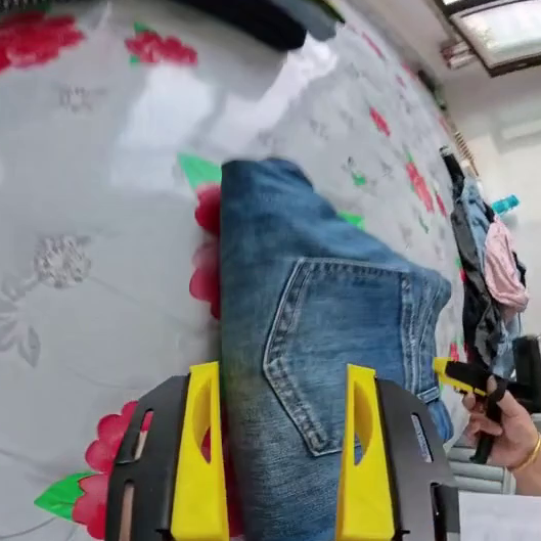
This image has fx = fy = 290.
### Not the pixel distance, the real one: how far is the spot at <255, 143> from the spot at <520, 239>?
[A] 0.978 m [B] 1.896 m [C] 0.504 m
B

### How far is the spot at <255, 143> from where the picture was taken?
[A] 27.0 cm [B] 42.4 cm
A

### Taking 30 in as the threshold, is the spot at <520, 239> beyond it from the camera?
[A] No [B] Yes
B

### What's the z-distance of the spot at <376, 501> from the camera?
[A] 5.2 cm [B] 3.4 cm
A

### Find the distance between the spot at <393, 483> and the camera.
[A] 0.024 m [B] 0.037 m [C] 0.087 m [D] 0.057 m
D

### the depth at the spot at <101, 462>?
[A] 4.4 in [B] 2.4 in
A

